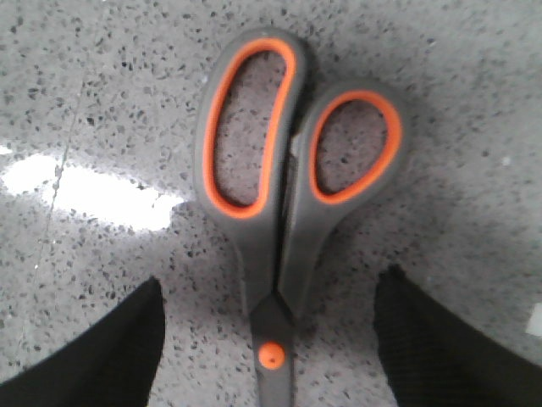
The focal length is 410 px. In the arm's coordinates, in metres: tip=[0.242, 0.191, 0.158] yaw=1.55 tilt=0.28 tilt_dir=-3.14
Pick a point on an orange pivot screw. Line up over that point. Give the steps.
Orange pivot screw: pixel (271, 355)
Where the gripper would land: (276, 268)
Error right in the picture: about -0.003 m
Error up in the picture: about -0.034 m
Picture right, in the arm's axes = (cos(yaw), sin(yaw)) = (cos(1.55), sin(1.55)) = (0.021, 1.000)
Picture up, in the arm's axes = (-sin(yaw), cos(yaw)) = (-1.000, 0.021)
Move = error right * picture right + error up * picture up = -0.003 * (0.021, 1.000) + (-0.034) * (-1.000, 0.021) = (0.034, -0.004) m
Target = tip + move = (0.242, 0.191) + (0.034, -0.004) = (0.276, 0.187) m
Distance to move = sqrt(0.034^2 + (-0.004)^2) = 0.034 m
Lined up before moving (within 0.02 m)? 0.034 >= 0.02, so no
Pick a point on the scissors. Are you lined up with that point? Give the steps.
Scissors: pixel (254, 246)
Where the gripper would land: (276, 268)
Error right in the picture: about -0.008 m
Error up in the picture: about 0.009 m
Picture right, in the arm's axes = (cos(yaw), sin(yaw)) = (cos(1.55), sin(1.55)) = (0.021, 1.000)
Picture up, in the arm's axes = (-sin(yaw), cos(yaw)) = (-1.000, 0.021)
Move = error right * picture right + error up * picture up = -0.008 * (0.021, 1.000) + 0.009 * (-1.000, 0.021) = (-0.009, -0.008) m
Target = tip + move = (0.242, 0.191) + (-0.009, -0.008) = (0.233, 0.183) m
Distance to move = sqrt((-0.009)^2 + (-0.008)^2) = 0.012 m
Lined up (within 0.02 m)? 0.012 < 0.02, so yes
